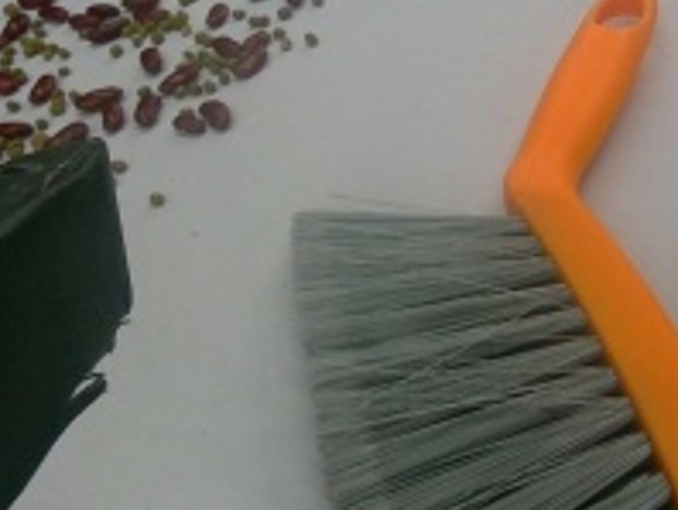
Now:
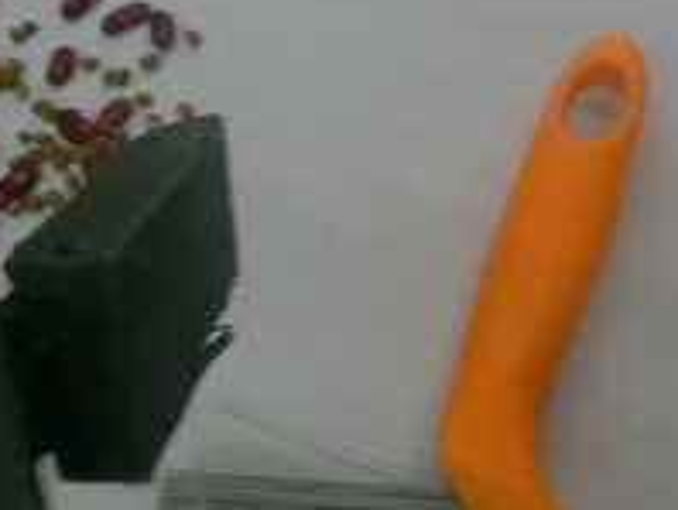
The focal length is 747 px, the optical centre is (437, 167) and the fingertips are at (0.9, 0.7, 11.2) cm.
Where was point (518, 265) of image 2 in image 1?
[565, 91]
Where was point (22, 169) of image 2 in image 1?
[183, 72]
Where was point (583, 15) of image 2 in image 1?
out of view
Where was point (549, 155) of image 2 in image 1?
[589, 36]
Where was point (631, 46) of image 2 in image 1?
out of view
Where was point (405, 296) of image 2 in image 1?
[475, 135]
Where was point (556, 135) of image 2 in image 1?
[594, 27]
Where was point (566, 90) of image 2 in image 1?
[600, 7]
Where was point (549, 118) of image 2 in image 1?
[588, 20]
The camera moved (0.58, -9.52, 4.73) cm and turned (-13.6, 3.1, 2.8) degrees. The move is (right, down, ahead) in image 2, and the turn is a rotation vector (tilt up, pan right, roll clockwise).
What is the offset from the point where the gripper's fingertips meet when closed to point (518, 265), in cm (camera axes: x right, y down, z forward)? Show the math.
In image 1: (565, 91)
Lens distortion: small
With the camera's turn undone = (565, 91) rotated by (13.6, -3.1, -2.8) degrees = (521, -100)
Disparity in y = -100 - 265 = -365 px
Pixels from centre = -100 - 167 = -267 px
Depth = (focal length * move down - pixels from centre * move ahead) / disparity = (747 * (-9.52) - (-267) * 4.73) / (-365) = (-7111.44 - (-1262.91)) / (-365) = -5848.53 / (-365) = 16.0 cm
Right of the camera = (x - centre x) * depth / focal length = (518 - 437) * 16.0 / 747 = 1.7 cm
Down from the camera = (y - centre y) * depth / focal length = (265 - 167) * 16.0 / 747 = 2.1 cm
Offset = (right, down, depth) - fingertips = (1.7, 2.1, 16.0) - (0.9, 0.7, 11.2) = (0.8, 1.4, 4.8) cm
If I closed now, would that point be between the fingertips? no
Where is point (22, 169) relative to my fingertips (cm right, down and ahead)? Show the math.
In image 1: (183, 72)
Lens distortion: small
With the camera's turn undone = (183, 72) rotated by (13.6, -3.1, -2.8) degrees = (111, -107)
Disparity in y = -107 - 169 = -276 px
Pixels from centre = -107 - 167 = -274 px
Depth = (focal length * move down - pixels from centre * move ahead) / disparity = (747 * (-9.52) - (-274) * 4.73) / (-276) = (-7111.44 - (-1296.02)) / (-276) = -5815.42 / (-276) = 21.1 cm
Right of the camera = (x - centre x) * depth / focal length = (22 - 437) * 21.1 / 747 = -11.7 cm
Down from the camera = (y - centre y) * depth / focal length = (169 - 167) * 21.1 / 747 = 0.1 cm
Offset = (right, down, depth) - fingertips = (-11.7, 0.1, 21.1) - (0.9, 0.7, 11.2) = (-12.6, -0.6, 9.9) cm
If I closed now, would that point be between the fingertips? no
